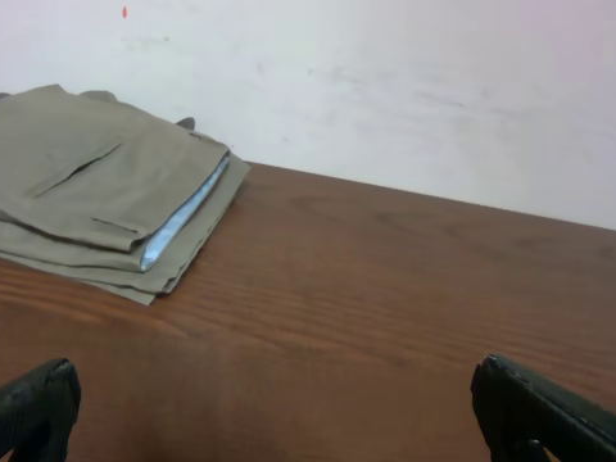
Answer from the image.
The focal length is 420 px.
In this image, the depth of point 327,261 is roughly 43.3 centimetres.
In this image, the depth of point 98,220 is roughly 33.8 centimetres.
In this image, the depth of point 321,333 is roughly 34.3 centimetres.
In this image, the depth of point 338,143 is roughly 59.0 centimetres.
In this image, the depth of point 19,444 is roughly 7.5 centimetres.
In this image, the depth of point 611,60 is roughly 55.2 centimetres.
